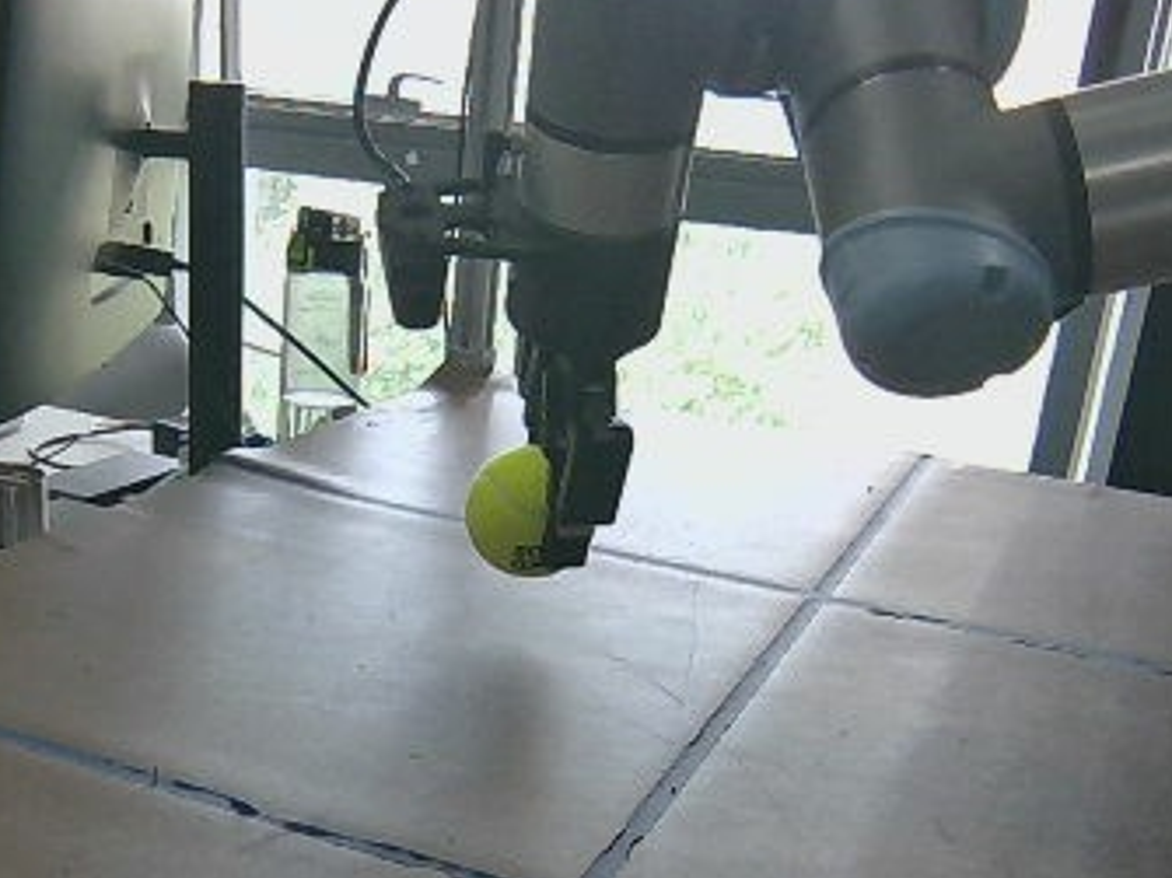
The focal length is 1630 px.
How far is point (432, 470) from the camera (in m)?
1.112
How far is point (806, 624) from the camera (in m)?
0.874
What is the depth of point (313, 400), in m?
1.389
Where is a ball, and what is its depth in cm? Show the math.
Location: (505, 505)
Endpoints: (504, 454), (512, 576)
Size in the image = sqrt((512 - 504)**2 + (576 - 454)**2) = 122 px
Physical size ~ 6.0 cm
Distance = focal length * physical size / size in the image = 1630 * 6.0 / 122 = 80.2 cm
